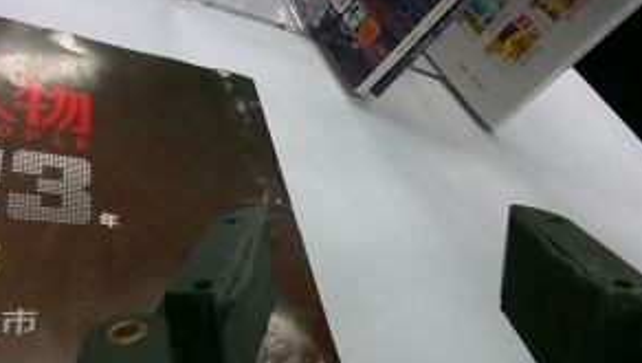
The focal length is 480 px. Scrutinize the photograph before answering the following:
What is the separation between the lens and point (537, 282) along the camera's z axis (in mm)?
82

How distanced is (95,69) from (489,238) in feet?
0.591

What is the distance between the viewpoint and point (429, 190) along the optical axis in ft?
0.745

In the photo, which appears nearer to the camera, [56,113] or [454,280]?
[56,113]

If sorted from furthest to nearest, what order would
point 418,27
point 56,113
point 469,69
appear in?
point 469,69, point 418,27, point 56,113

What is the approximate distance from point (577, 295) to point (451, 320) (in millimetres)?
107

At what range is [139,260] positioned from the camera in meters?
0.125

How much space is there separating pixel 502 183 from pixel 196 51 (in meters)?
0.181

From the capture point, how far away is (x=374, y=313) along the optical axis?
0.509 feet

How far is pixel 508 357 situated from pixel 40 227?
0.160 m

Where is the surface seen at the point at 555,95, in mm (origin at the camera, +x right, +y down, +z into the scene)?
(244, -89, 486)

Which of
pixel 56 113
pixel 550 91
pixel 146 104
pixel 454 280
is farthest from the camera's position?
pixel 550 91

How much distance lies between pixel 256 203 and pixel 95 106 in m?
0.058

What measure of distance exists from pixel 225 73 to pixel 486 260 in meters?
0.140

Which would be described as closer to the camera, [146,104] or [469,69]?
[146,104]

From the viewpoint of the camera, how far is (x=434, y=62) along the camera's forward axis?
13.24 inches

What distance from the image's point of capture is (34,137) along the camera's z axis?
5.30 inches

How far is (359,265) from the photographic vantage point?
167 millimetres

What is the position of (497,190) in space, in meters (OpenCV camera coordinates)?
(0.101, 0.005, 0.267)

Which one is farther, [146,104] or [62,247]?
[146,104]

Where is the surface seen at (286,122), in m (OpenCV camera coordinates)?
(-0.014, -0.025, 0.205)

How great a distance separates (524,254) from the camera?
0.087 meters

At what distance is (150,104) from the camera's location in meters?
0.167
